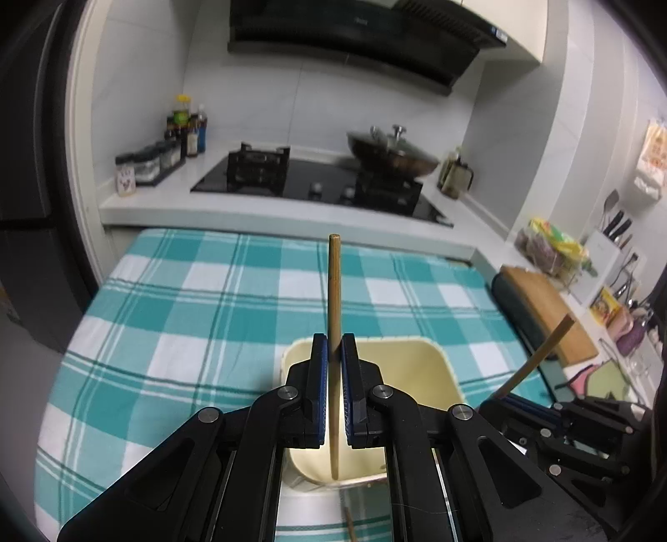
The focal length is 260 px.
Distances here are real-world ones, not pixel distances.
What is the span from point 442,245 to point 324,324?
41.1cm

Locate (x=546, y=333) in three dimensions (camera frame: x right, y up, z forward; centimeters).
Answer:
(44.6, -12.0, 38.4)

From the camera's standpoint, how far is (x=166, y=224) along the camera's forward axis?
50.1 cm

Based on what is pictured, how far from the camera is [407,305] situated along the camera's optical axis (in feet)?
1.572

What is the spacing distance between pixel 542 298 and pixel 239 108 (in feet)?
3.944

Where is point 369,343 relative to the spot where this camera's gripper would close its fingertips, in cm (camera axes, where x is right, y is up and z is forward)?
(3.7, -3.0, 10.7)

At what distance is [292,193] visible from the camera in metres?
0.646

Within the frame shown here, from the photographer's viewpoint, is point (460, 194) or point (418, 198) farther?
point (460, 194)

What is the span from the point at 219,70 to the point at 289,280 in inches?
36.79

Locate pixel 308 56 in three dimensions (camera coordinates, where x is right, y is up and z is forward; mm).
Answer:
(-86, 841, 720)

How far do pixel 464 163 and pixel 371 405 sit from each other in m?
1.236

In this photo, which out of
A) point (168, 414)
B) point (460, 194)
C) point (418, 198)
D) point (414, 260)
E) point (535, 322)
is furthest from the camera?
point (460, 194)

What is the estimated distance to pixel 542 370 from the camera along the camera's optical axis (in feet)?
1.231

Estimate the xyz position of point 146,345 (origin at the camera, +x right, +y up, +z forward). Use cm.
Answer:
(-26.6, -10.0, 29.2)

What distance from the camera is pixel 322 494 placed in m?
0.203

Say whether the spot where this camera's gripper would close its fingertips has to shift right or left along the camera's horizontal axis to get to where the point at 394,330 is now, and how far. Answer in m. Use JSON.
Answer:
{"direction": "right", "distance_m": 0.109}

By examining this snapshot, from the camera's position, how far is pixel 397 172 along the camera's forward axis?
715 mm

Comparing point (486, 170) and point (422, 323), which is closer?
point (422, 323)

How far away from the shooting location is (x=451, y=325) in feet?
1.505

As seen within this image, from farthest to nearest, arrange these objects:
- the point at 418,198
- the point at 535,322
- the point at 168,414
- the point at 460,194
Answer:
the point at 460,194
the point at 418,198
the point at 535,322
the point at 168,414

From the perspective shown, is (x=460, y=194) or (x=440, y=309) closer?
(x=440, y=309)

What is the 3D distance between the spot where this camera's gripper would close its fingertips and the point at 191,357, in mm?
266

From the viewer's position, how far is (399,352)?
0.829 feet

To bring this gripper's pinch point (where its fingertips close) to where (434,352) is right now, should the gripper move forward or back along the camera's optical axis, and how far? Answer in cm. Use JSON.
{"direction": "forward", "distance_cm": 11.3}

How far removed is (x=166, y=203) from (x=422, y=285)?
616mm

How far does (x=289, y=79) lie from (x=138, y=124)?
589mm

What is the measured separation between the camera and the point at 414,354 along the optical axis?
25.2 centimetres
